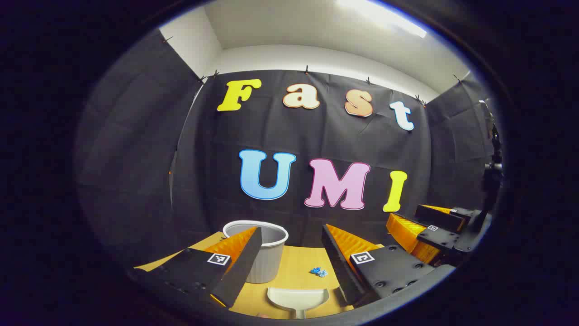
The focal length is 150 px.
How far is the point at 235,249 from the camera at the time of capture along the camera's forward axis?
0.287 ft

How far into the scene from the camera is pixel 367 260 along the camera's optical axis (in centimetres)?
5.6

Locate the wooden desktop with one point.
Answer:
(294, 267)

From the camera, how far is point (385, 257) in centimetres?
5.3

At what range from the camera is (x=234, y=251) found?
0.084 m

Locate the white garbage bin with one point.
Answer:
(271, 254)

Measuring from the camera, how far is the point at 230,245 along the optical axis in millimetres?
93

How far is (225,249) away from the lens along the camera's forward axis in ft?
0.281

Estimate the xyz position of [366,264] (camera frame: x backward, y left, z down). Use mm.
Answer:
(-53, -42, 61)

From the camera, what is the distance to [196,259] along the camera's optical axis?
2.20 inches

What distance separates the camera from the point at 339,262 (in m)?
0.073

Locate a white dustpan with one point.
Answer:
(296, 296)
